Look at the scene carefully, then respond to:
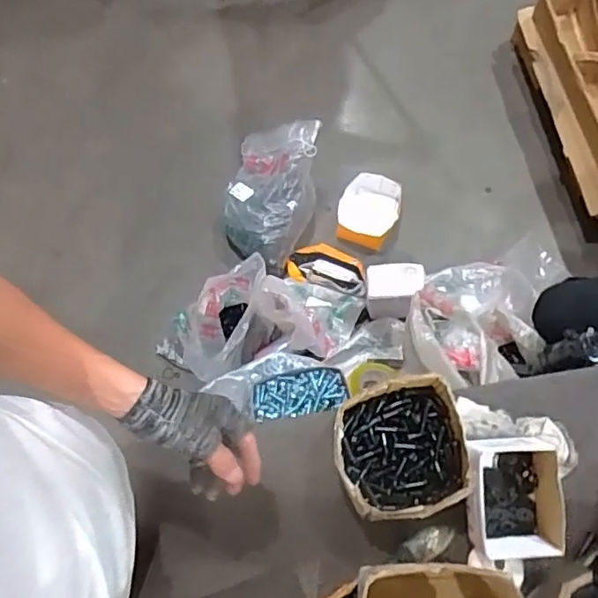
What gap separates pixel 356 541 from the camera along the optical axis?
2.173 feet

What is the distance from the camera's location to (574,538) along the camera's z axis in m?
0.67

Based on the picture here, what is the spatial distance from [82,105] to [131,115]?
0.464ft

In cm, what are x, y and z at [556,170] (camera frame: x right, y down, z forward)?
(71.6, -35.7, 158.4)

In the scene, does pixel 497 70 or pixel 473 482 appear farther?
pixel 497 70

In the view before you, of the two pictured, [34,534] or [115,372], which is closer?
[34,534]

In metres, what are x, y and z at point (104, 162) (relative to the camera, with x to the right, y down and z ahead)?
(-0.581, -0.407, 1.699)

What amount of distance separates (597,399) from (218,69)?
1.52 metres

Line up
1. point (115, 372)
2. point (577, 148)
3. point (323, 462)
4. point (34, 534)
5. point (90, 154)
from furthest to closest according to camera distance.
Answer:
point (90, 154)
point (577, 148)
point (323, 462)
point (115, 372)
point (34, 534)

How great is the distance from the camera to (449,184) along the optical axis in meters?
1.67

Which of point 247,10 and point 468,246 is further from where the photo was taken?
point 247,10

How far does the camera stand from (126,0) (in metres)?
1.91

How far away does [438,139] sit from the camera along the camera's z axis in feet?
5.72

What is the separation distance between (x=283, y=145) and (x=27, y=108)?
30.98 inches

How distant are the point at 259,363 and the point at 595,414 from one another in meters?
0.60

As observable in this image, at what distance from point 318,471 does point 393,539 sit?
11.6 cm

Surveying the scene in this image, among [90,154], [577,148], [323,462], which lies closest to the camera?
[323,462]

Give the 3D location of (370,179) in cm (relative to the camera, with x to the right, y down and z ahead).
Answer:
(19.5, -32.8, 155.9)

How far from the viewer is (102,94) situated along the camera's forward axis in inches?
67.07

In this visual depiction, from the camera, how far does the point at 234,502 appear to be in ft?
2.25

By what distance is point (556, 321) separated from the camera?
1038 millimetres

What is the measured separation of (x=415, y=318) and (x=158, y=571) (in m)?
0.59

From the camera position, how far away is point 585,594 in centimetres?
58.8
